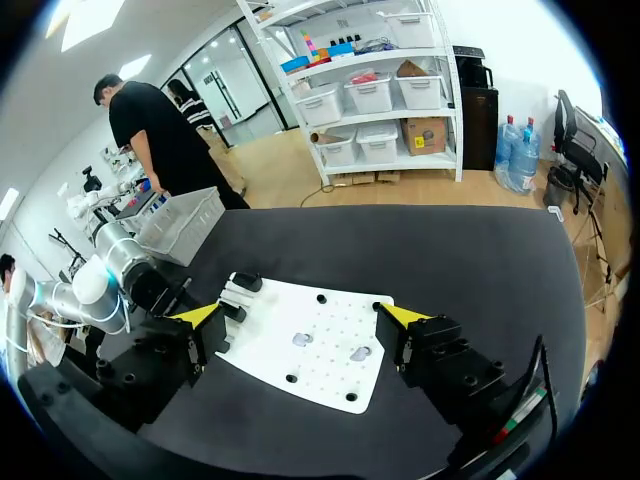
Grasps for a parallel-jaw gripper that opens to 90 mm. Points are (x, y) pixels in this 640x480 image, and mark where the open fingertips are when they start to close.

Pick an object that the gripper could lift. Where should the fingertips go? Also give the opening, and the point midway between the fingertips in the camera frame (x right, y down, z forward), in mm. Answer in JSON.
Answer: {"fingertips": [[304, 363], [305, 321]], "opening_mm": 60, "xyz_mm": [-3, 141, 250]}

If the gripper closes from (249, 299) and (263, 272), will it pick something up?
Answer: Yes

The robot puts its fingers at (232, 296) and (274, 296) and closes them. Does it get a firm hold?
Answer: No

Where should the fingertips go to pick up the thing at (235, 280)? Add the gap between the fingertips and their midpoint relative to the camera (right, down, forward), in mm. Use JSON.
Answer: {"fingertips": [[231, 286], [272, 280]], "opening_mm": 89, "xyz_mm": [-100, 87, 353]}

